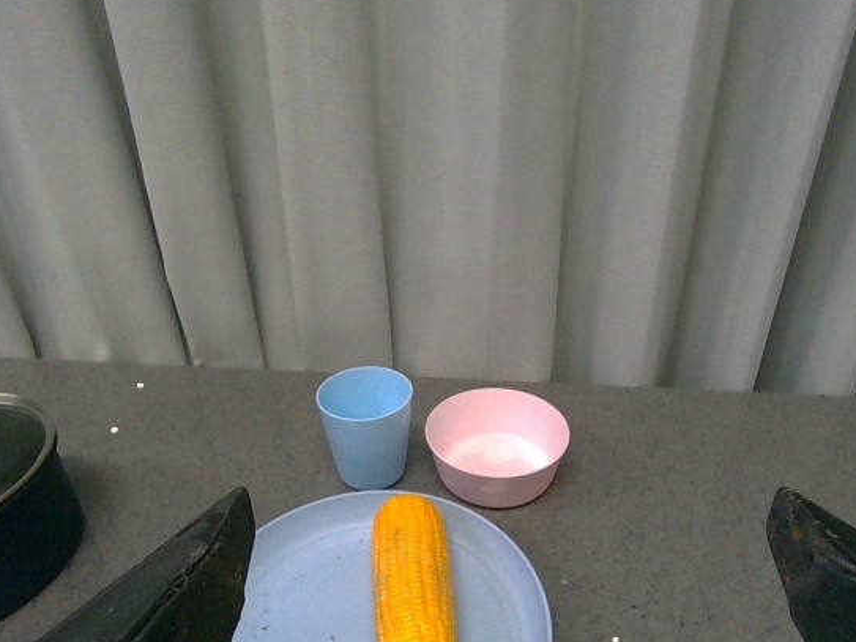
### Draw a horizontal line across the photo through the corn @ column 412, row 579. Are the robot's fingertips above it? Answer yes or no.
Yes

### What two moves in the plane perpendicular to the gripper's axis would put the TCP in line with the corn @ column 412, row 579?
30 millimetres to the left, then 242 millimetres down

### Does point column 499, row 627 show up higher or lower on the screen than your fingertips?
Lower

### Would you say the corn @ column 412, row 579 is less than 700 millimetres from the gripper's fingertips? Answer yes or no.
Yes

